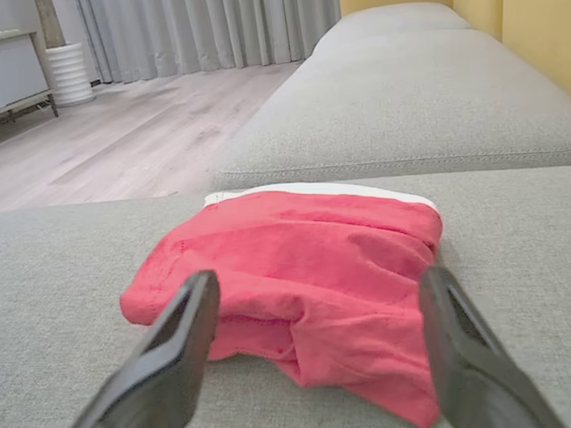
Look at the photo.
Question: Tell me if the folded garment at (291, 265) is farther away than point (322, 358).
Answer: yes

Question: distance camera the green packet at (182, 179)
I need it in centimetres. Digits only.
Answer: not in this picture

